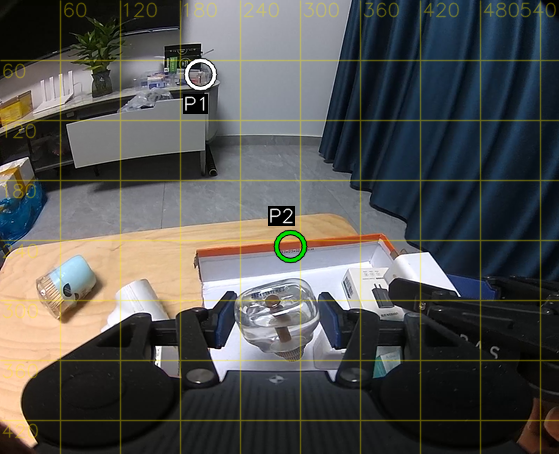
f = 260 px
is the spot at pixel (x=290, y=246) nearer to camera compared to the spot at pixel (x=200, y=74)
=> yep
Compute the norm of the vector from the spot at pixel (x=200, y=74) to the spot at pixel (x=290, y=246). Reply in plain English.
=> Measured point to point, the spot at pixel (x=200, y=74) and the spot at pixel (x=290, y=246) are 1.087 m apart.
